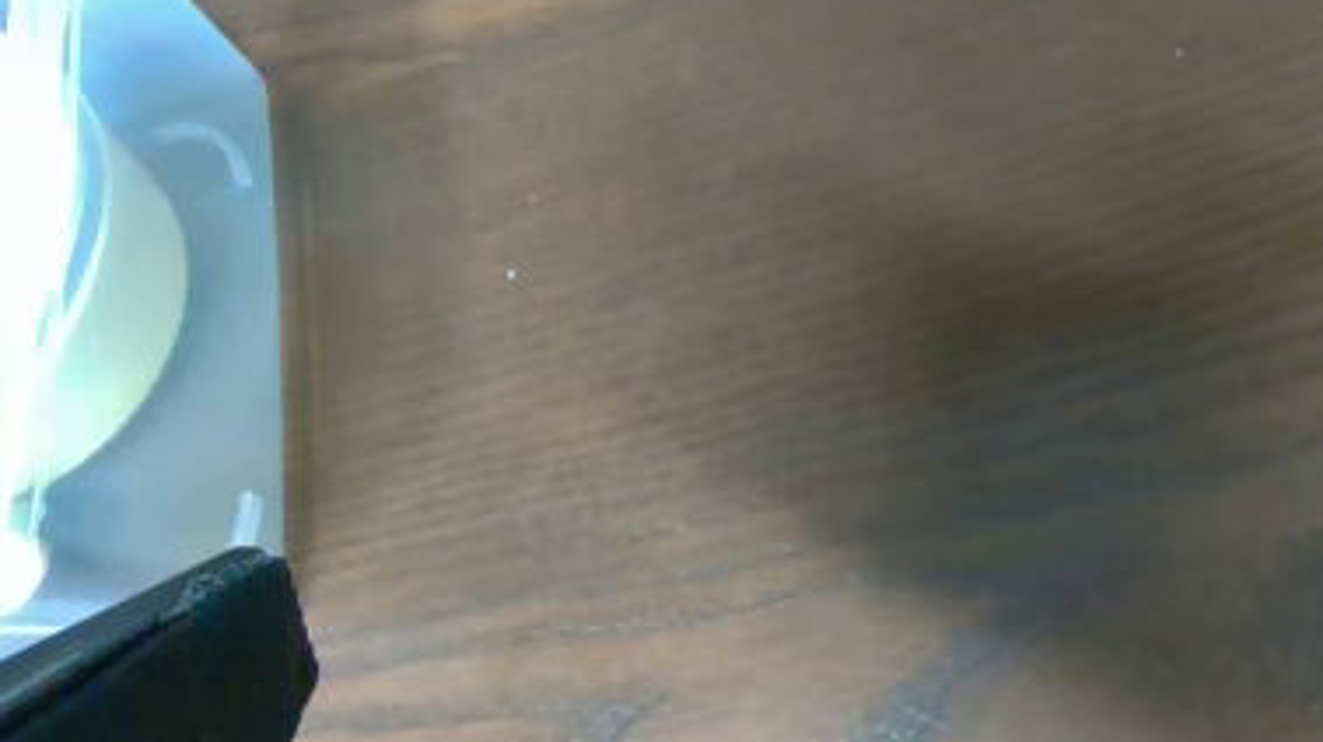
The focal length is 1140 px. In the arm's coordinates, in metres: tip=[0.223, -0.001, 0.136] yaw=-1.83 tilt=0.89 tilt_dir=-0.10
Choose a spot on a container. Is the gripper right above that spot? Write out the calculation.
Container: at (5, 264)
Spot straight below the gripper: (979, 735)
Gap right in the image: about -0.155 m
Gap up in the image: about 0.071 m
Image right, in the arm's axes = (cos(yaw), sin(yaw)) = (cos(-1.83), sin(-1.83)) = (-0.256, -0.967)
Image up, in the arm's axes = (-sin(yaw), cos(yaw)) = (0.967, -0.256)
Move = gap right * image right + gap up * image up = -0.155 * (-0.256, -0.967) + 0.071 * (0.967, -0.256) = (0.108, 0.132) m
New position = tip + move = (0.223, -0.001) + (0.108, 0.132) = (0.331, 0.131) m
Length of the move = sqrt(0.108^2 + 0.132^2) = 0.171 m
Lined up (within 0.02 m)? 0.171 >= 0.02, so no
